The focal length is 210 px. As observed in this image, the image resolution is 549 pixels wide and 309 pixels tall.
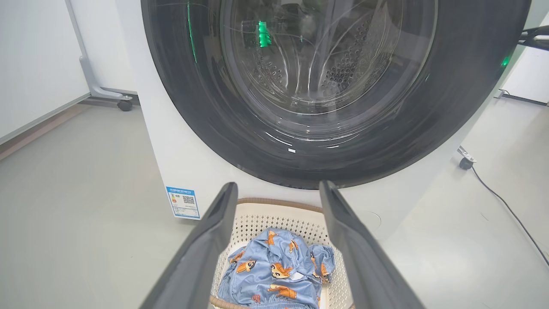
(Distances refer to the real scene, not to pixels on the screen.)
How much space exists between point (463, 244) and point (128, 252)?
953 millimetres

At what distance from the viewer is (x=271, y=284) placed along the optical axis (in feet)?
1.262

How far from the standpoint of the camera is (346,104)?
15.39 inches

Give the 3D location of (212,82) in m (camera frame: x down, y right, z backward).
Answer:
(-0.130, -0.098, -0.328)

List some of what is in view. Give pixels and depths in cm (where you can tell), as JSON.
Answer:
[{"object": "cable", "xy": [511, 210]}, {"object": "clothes", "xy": [279, 275], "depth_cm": 39.1}, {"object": "washing machine door", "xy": [206, 107], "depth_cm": 34.1}, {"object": "caster", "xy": [465, 162], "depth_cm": 98.3}]

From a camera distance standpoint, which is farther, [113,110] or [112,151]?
[113,110]

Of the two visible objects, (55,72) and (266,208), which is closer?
(266,208)

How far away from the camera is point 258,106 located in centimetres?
37.8

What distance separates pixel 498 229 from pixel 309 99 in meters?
0.860

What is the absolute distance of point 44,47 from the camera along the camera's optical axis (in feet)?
2.432

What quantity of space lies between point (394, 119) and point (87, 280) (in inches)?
27.13

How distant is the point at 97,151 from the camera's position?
772 millimetres

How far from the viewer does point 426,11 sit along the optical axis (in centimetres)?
26.1

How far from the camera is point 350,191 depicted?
1.521 ft

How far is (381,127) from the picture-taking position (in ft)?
1.155

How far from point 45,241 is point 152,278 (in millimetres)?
300

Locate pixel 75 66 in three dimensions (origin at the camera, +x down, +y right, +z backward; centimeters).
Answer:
(-44.1, -89.0, -88.9)

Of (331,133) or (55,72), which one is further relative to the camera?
(55,72)
